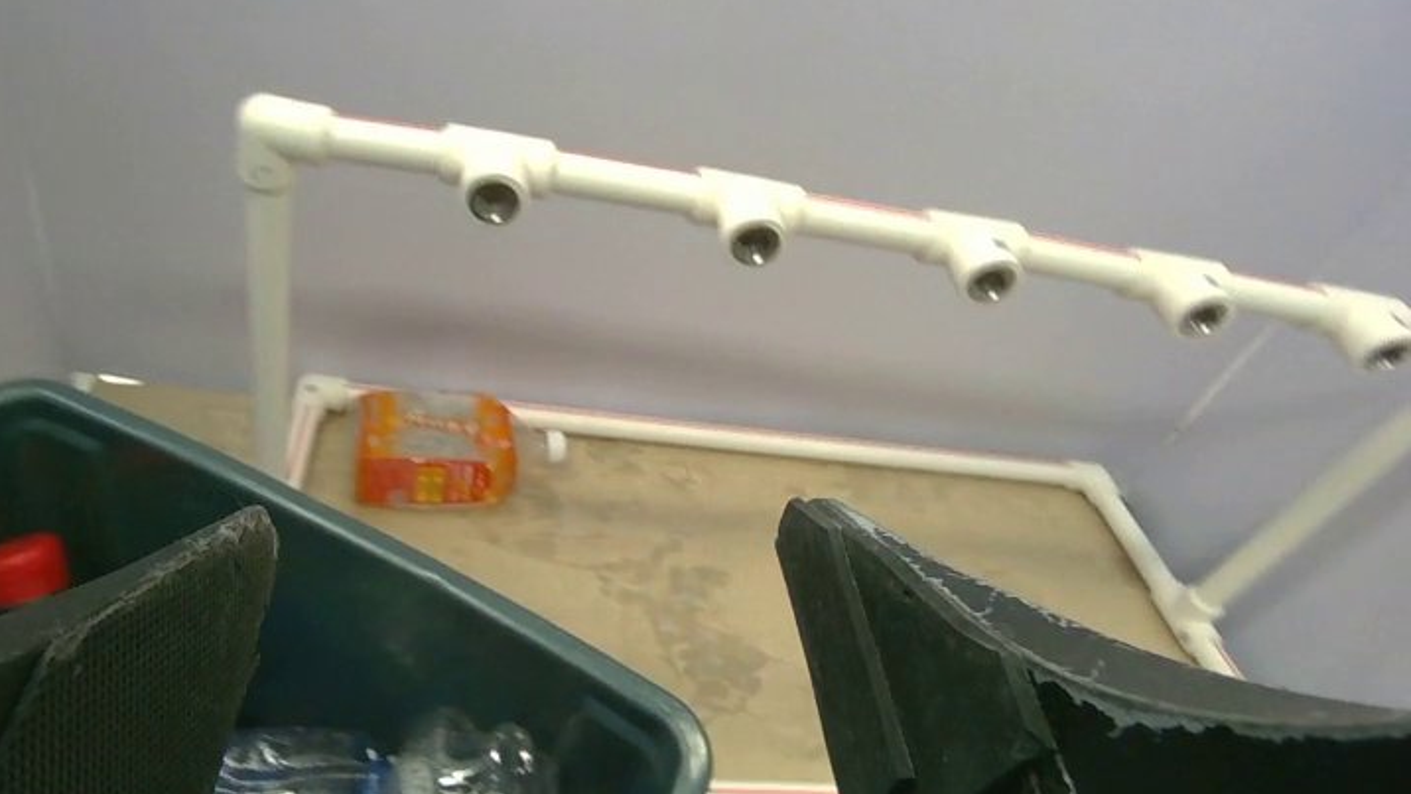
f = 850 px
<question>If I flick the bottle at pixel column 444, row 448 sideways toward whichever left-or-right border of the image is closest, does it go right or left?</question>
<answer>Left.</answer>
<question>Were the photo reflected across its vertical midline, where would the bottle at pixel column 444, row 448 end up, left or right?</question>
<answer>Right.</answer>
